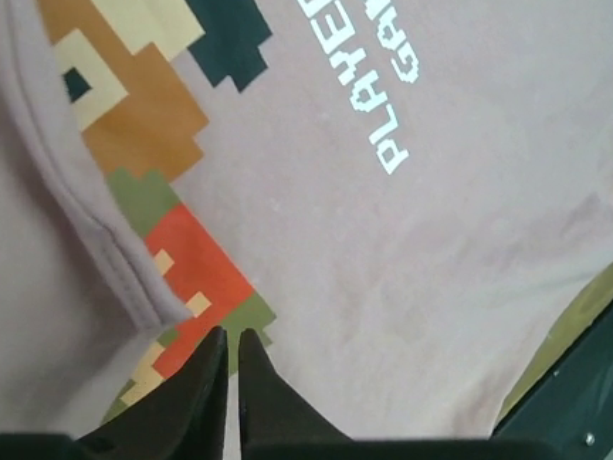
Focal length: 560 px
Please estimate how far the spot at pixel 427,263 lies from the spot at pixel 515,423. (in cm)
15.4
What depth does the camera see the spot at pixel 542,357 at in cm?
33.0
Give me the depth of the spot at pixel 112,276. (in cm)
15.1
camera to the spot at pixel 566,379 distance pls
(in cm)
35.7
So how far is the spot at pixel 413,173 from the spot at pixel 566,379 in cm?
21.3
